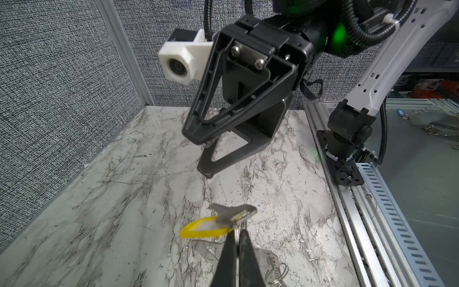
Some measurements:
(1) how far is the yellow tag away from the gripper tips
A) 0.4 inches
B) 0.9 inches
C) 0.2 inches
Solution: B)
